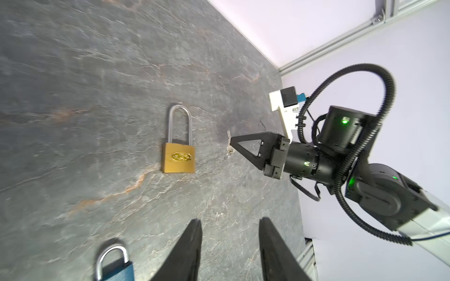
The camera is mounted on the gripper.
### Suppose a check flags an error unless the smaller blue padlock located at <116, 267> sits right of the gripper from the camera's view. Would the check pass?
No

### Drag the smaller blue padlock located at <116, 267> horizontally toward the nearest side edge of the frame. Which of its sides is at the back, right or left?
Right

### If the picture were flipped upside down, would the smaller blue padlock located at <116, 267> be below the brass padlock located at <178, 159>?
No

